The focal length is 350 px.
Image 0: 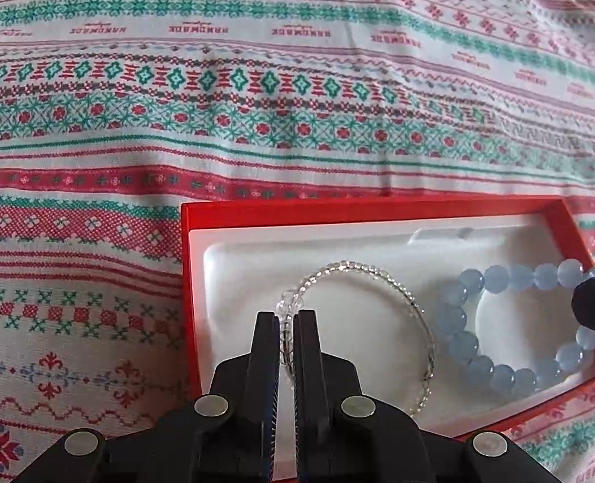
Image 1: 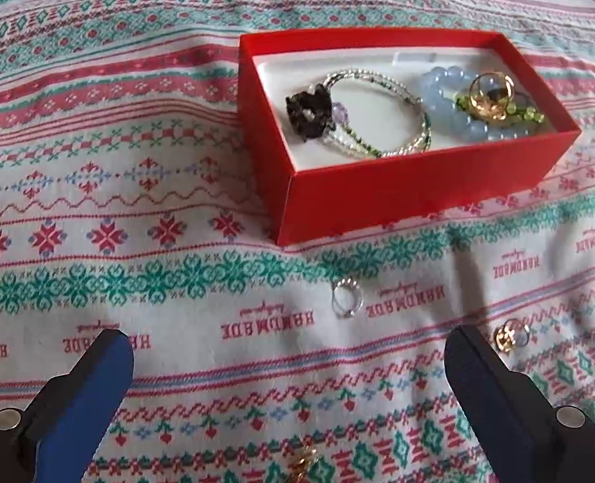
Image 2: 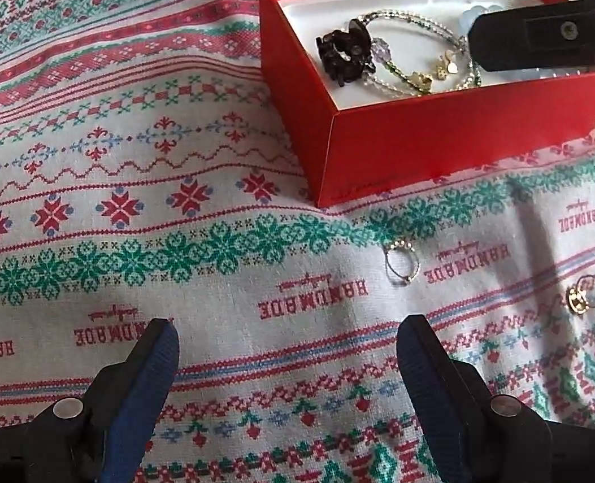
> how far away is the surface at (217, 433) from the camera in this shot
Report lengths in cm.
12.3 centimeters
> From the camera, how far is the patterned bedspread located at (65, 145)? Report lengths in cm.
15.3 centimeters
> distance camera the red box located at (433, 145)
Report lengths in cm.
15.0 centimeters
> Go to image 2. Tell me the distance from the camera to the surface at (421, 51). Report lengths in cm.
16.5 centimeters
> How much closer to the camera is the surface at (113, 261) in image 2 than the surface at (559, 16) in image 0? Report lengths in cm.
20.7 centimeters
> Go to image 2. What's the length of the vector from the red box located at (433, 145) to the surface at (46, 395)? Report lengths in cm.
17.3 centimeters
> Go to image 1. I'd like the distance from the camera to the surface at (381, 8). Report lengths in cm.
27.5 centimeters
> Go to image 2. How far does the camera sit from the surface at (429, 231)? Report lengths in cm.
16.1 centimeters
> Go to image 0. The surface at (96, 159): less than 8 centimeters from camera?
No
